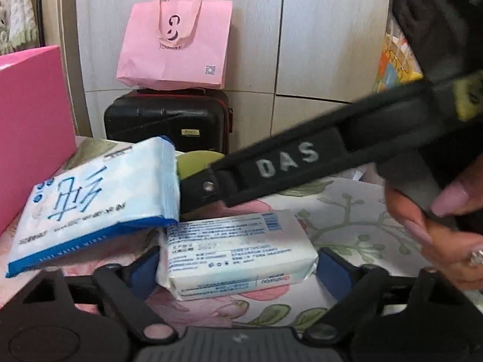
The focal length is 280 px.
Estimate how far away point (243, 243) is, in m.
0.138
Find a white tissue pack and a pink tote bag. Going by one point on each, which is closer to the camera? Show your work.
White tissue pack: at (257, 251), depth ≈ 13.4 cm
Pink tote bag: at (175, 41), depth ≈ 68.3 cm
Comparison: 13.4 < 68.3
Answer: white tissue pack
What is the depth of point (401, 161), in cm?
9.9
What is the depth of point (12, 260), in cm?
12.6
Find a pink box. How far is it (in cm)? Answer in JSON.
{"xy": [5, 130], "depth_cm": 14.8}
